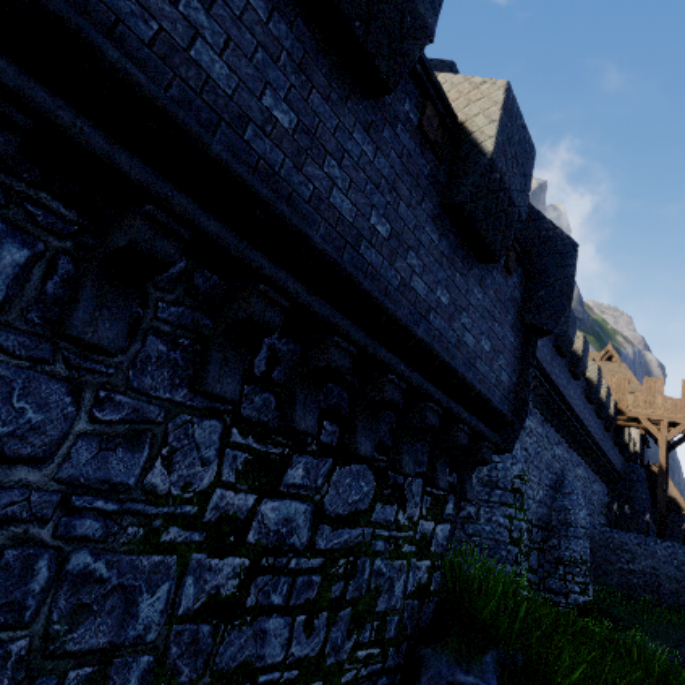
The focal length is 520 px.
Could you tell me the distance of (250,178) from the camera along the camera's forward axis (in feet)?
10.9

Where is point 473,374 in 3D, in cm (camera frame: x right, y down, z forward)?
(171, 39, 669)

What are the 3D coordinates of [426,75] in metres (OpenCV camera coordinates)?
(0.93, -2.94, 5.36)

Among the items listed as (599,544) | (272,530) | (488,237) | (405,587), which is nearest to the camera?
(272,530)

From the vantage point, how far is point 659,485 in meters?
28.9

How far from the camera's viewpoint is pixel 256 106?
11.1 ft

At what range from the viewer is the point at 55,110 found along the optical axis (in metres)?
2.47

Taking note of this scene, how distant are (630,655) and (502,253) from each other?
7.32 meters

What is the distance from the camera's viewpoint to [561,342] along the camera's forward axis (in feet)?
66.6

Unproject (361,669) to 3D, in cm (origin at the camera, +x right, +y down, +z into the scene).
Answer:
(23, 339, 583)

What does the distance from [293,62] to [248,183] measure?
1101 mm

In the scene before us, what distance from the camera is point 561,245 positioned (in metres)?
8.60

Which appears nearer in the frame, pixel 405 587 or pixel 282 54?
pixel 282 54

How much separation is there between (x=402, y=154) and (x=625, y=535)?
3055 centimetres

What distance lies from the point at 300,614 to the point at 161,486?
6.94 feet

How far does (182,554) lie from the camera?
3.83 m

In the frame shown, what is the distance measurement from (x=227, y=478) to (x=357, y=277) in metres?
1.87

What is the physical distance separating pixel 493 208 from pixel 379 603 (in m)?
4.66

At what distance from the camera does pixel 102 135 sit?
268 centimetres

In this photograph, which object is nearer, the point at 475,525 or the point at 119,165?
the point at 119,165

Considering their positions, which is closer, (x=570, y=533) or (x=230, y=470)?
(x=230, y=470)

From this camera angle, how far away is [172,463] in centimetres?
370

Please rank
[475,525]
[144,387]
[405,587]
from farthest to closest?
[475,525], [405,587], [144,387]
